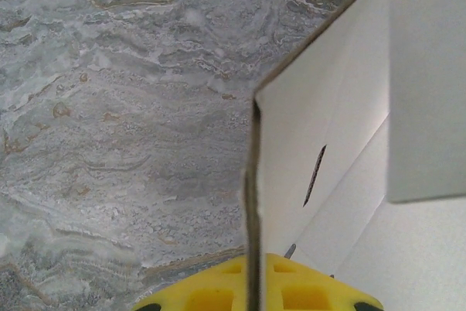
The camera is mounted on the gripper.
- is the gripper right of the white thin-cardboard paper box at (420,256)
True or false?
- False.
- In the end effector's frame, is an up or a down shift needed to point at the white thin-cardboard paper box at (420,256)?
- Down.
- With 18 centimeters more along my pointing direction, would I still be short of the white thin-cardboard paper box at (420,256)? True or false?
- False.
